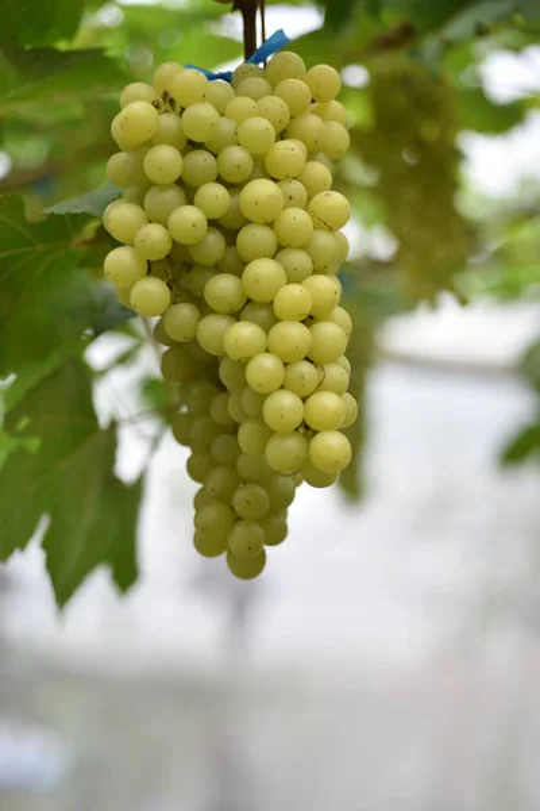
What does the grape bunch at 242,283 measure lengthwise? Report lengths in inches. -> 8.1in
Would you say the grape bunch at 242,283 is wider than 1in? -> Yes
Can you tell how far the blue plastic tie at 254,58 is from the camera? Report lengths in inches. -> 22.2in
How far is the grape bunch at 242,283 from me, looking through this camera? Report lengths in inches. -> 20.7in
